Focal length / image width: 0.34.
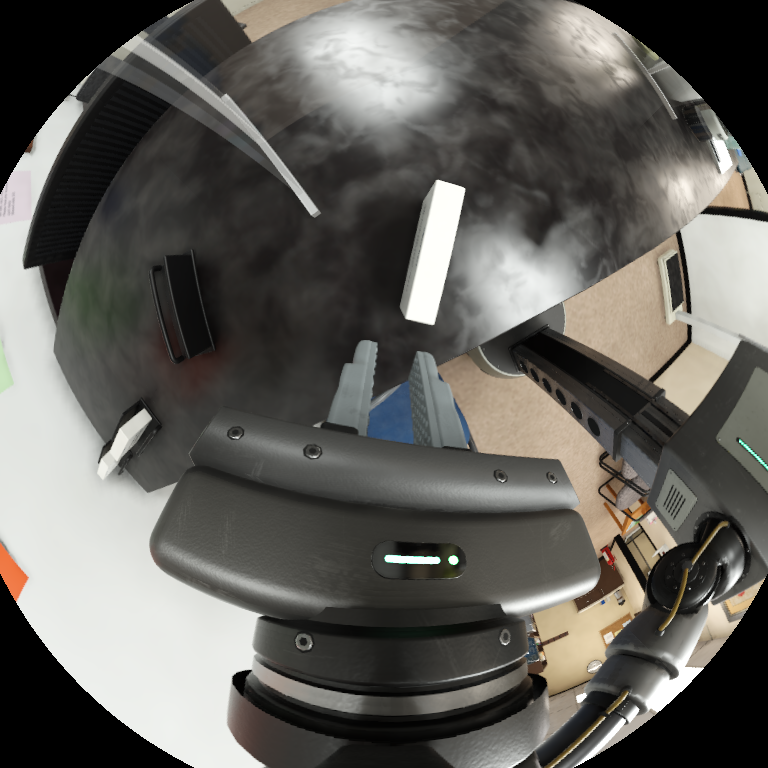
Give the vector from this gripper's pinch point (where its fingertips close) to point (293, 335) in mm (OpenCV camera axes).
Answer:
(-81, -27, 52)

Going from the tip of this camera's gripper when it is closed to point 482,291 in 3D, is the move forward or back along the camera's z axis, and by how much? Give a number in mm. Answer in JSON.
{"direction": "forward", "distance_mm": 38}

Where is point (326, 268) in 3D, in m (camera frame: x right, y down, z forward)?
(-0.044, -0.089, 0.182)

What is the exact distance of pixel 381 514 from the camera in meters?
0.049

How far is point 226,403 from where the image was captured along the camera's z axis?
231mm

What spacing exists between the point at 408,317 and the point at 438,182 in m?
0.086

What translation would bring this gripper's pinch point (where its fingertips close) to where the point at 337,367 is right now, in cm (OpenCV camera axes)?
(-4.5, 0.0, 6.5)

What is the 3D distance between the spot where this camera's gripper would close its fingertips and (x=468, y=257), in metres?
0.108

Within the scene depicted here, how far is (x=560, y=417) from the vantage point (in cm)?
147.3

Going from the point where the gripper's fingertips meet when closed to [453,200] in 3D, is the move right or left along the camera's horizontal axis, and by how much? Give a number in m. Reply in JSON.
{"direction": "right", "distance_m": 0.035}

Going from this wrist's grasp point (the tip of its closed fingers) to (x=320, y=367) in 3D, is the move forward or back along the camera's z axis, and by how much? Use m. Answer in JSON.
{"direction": "forward", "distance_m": 0.064}

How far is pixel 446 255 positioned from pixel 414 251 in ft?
0.117

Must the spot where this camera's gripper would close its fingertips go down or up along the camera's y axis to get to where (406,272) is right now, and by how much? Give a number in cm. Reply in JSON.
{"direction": "up", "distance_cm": 7.2}

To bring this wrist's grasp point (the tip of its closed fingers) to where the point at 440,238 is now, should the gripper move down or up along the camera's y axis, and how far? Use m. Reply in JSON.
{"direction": "up", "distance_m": 0.070}

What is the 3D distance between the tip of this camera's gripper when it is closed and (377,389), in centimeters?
7.7

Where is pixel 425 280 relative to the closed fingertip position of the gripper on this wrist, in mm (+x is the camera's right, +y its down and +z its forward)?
(18, -46, -12)

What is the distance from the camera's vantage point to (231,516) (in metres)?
0.039

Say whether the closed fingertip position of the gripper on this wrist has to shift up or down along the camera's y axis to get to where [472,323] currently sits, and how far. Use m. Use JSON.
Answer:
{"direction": "up", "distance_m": 0.036}

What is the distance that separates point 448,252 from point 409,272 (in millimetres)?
41

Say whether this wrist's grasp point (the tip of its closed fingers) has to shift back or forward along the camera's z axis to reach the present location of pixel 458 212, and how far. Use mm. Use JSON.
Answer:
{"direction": "back", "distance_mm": 30}
